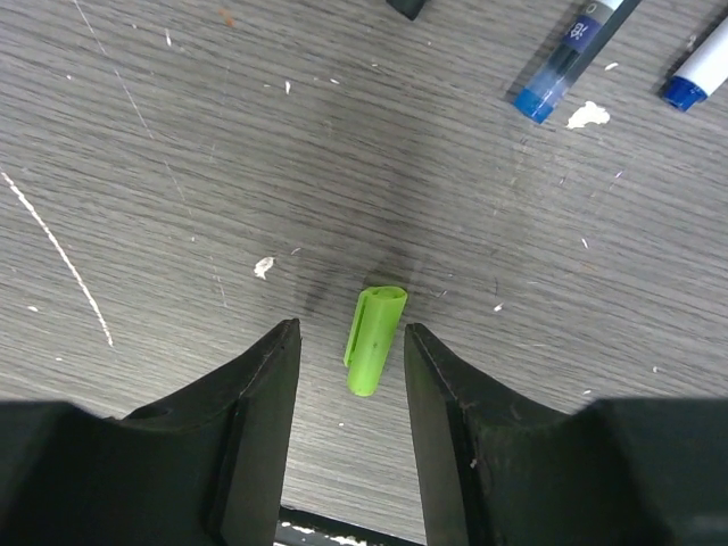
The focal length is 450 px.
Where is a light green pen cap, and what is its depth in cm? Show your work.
Position in the image: (380, 306)
Opposite edges: (351, 332), (391, 345)
Size in pixels = √((391 − 351)² + (345 − 332)²) = 42 px
True size ≈ 1.4 cm
Depth = focal length × true size ÷ size in pixels = 450 × 1.4 ÷ 42 = 15.0 cm
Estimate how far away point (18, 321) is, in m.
0.170
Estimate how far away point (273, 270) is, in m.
0.150
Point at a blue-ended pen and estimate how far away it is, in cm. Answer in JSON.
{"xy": [589, 29], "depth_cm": 10.4}
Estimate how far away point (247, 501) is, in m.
0.079
